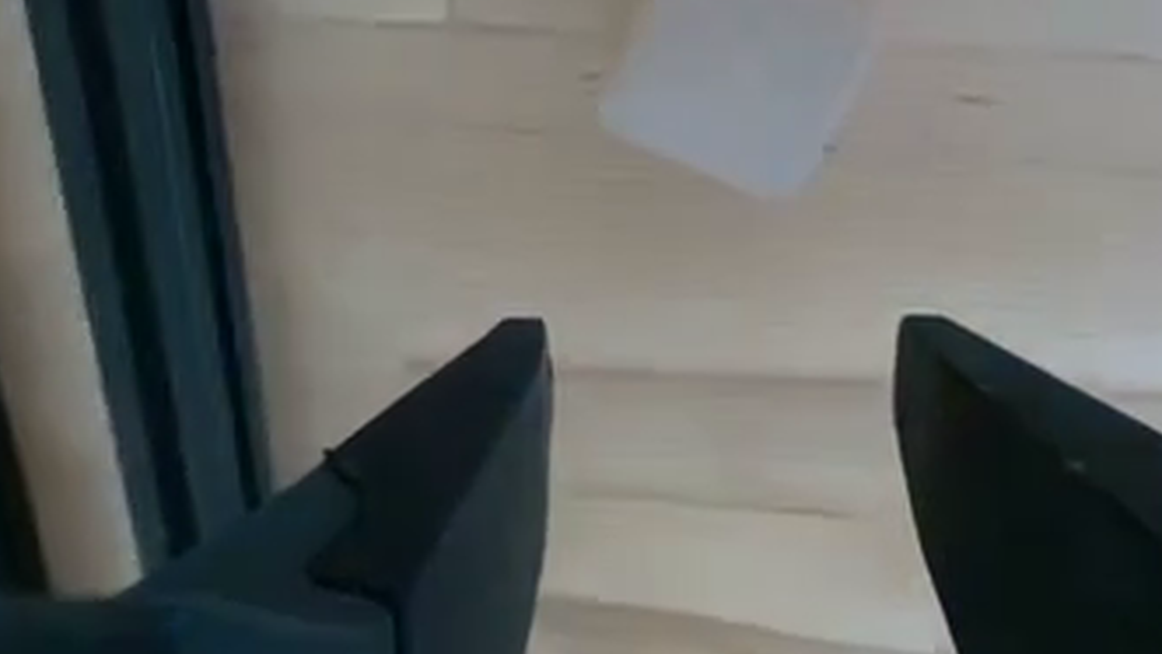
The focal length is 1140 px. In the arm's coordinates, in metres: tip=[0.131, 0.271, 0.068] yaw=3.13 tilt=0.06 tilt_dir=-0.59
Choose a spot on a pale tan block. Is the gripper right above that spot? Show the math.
Pale tan block: at (743, 57)
Going straight down, the gripper lands at: (698, 136)
Gap right in the picture ≈ 0.007 m
Gap up in the picture ≈ 0.014 m
Picture right, in the arm's axes = (cos(yaw), sin(yaw)) = (cos(3.13), sin(3.13)) = (-1.000, 0.012)
Picture up, in the arm's axes = (-sin(yaw), cos(yaw)) = (-0.012, -1.000)
Move = gap right · picture right + gap up · picture up = 0.007 · (-1.000, 0.012) + 0.014 · (-0.012, -1.000) = (-0.007, -0.014) m
Goal = tip + move = (0.131, 0.271) + (-0.007, -0.014) = (0.124, 0.257) m
Distance to move = √((-0.007)² + (-0.014)²) = 0.016 m
Lined up (within 0.02 m)? 0.016 < 0.02, so yes
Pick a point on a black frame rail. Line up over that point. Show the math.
Black frame rail: at (78, 64)
Going straight down, the gripper lands at: (698, 136)
Gap right in the picture ≈ -0.098 m
Gap up in the picture ≈ 0.015 m
Picture right, in the arm's axes = (cos(yaw), sin(yaw)) = (cos(3.13), sin(3.13)) = (-1.000, 0.012)
Picture up, in the arm's axes = (-sin(yaw), cos(yaw)) = (-0.012, -1.000)
Move = gap right · picture right + gap up · picture up = -0.098 · (-1.000, 0.012) + 0.015 · (-0.012, -1.000) = (0.098, -0.016) m
Goal = tip + move = (0.131, 0.271) + (0.098, -0.016) = (0.229, 0.255) m
Distance to move = √(0.098² + (-0.016)²) = 0.099 m
Lined up before the move (within 0.02 m)? 0.099 ≥ 0.02, so no
